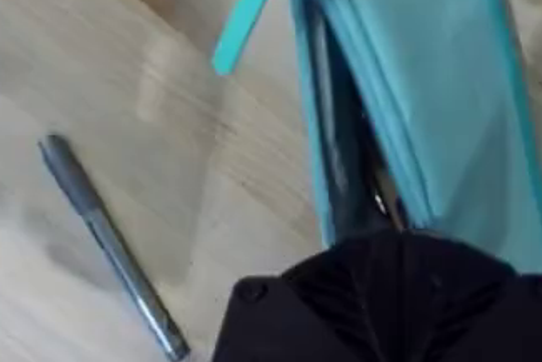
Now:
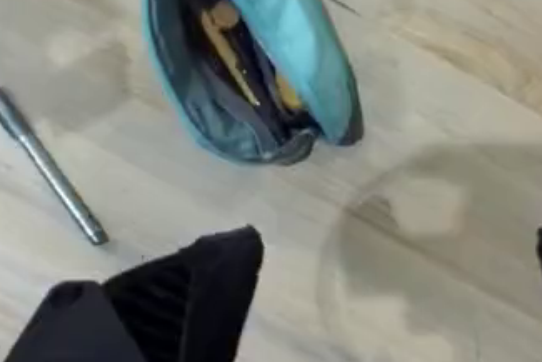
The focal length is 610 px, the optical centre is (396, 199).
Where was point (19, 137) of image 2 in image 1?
[85, 213]
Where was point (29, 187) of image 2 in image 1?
[97, 270]
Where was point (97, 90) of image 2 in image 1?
[189, 167]
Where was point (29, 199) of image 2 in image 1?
[96, 283]
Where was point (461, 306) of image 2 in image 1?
out of view
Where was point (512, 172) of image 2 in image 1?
out of view
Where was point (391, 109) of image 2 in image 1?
out of view
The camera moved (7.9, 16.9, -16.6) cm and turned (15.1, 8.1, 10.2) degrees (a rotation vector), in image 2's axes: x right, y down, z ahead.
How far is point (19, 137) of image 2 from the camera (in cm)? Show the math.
Same point in image 1: (85, 213)
Lens distortion: small
Without the rotation = (85, 213) rotated by (-15.1, -8.1, -10.2) degrees = (-31, 461)
Disparity in y = 461 - 137 = 324 px
Pixels from centre = 461 - 199 = 262 px
Depth = (focal length · move down - pixels from centre · move ahead) / disparity = (610 · 16.9 - 262 · (-16.6)) / 324 = (10309 - (-4349.2)) / 324 = 14658.2 / 324 = 45.2 cm
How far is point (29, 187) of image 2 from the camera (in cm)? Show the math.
Same point in image 1: (97, 270)
Lens distortion: small
Without the rotation = (97, 270) rotated by (-15.1, -8.1, -10.2) degrees = (-14, 528)
Disparity in y = 528 - 187 = 341 px
Pixels from centre = 528 - 199 = 329 px
Depth = (focal length · move down - pixels from centre · move ahead) / disparity = (610 · 16.9 - 329 · (-16.6)) / 341 = (10309 - (-5461.4)) / 341 = 15770.4 / 341 = 46.2 cm
